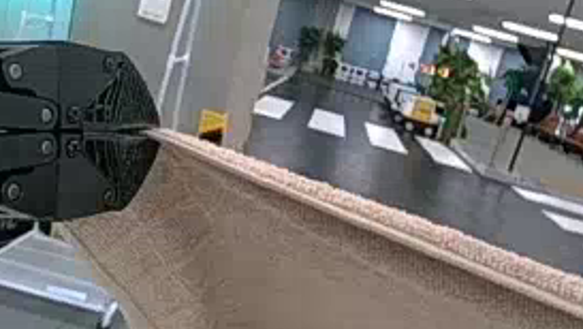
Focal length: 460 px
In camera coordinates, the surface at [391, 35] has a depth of 29.8ft.
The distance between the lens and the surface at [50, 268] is 6.2ft.
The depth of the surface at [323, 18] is 31.3ft.
